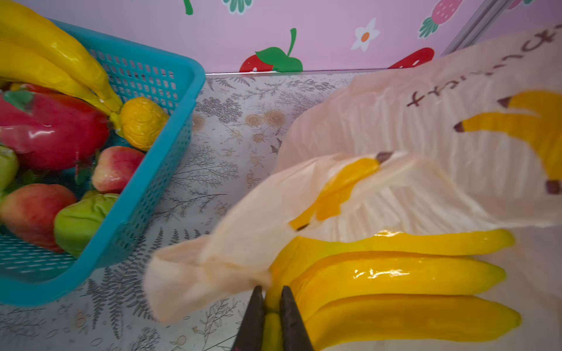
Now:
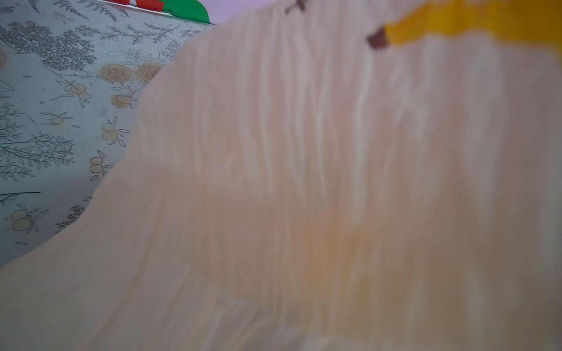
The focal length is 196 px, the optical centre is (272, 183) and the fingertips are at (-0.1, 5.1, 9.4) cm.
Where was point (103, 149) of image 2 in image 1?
[252, 169]
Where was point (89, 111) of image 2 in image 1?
[242, 146]
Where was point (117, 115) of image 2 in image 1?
[256, 147]
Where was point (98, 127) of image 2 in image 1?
[248, 155]
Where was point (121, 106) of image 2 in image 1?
[258, 141]
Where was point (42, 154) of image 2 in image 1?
[224, 173]
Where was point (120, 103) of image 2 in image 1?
[257, 139]
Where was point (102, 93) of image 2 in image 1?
[247, 134]
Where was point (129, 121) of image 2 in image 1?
[263, 150]
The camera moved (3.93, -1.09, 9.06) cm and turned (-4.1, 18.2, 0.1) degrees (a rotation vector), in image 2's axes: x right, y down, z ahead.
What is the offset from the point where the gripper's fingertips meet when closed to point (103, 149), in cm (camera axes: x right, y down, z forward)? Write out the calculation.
Same point in image 1: (252, 169)
Lens distortion: small
Corrected for the turn = (252, 169) rotated by (4.1, -18.2, -0.1) degrees = (184, 153)
Shift in x = 184 - 103 = 81 px
Pixels from centre = 184 - 272 = -88 px
Depth = (focal length * move right - pixels from centre * move ahead) / shift = (196 * 3.93 - (-88) * 9.06) / 81 = (770.28 - (-797.28)) / 81 = 1567.56 / 81 = 19.4 cm
Right of the camera ≈ -16.7 cm
Down from the camera ≈ -3.2 cm
Offset = (right, down, depth) - fingertips = (-16.7, -3.2, 19.4) - (-0.1, 5.1, 9.4) = (-16.6, -8.3, 10.0) cm
Between the fingers? no
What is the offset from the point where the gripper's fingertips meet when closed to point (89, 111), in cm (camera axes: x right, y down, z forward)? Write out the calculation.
Same point in image 1: (242, 146)
Lens distortion: small
Corrected for the turn = (242, 146) rotated by (4.1, -18.2, -0.1) degrees = (171, 126)
Shift in x = 171 - 89 = 82 px
Pixels from centre = 171 - 272 = -101 px
Depth = (focal length * move right - pixels from centre * move ahead) / shift = (196 * 3.93 - (-101) * 9.06) / 82 = (770.28 - (-915.06)) / 82 = 1685.34 / 82 = 20.6 cm
Right of the camera ≈ -19.2 cm
Down from the camera ≈ -7.1 cm
Offset = (right, down, depth) - fingertips = (-19.2, -7.1, 20.6) - (-0.1, 5.1, 9.4) = (-19.1, -12.2, 11.2) cm
Between the fingers? no
